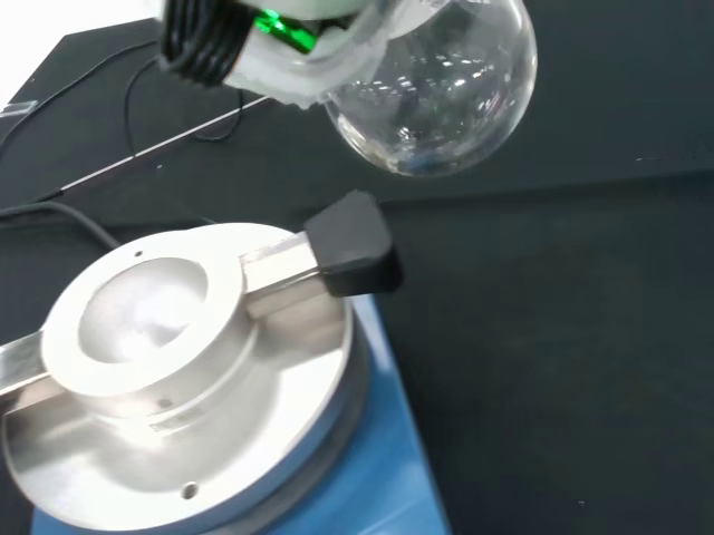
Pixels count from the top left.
Prompt: Can you tell how far point (157,275) is from the camera? (Unit: cm)
Response: Point (157,275) appears at a camera distance of 26.9 centimeters.

Prompt: Can you tell how far point (25,409) is from the camera? (Unit: cm)
Response: Point (25,409) appears at a camera distance of 26.3 centimeters.

Prompt: Can you tell how far point (212,93) is from the camera? (Unit: cm)
Response: Point (212,93) appears at a camera distance of 59.5 centimeters.

Prompt: Can you tell how far point (106,147) is from the camera? (Unit: cm)
Response: Point (106,147) appears at a camera distance of 57.5 centimeters.

Prompt: Can you tell how far point (216,214) is from the camera? (Unit: cm)
Response: Point (216,214) appears at a camera distance of 47.7 centimeters.

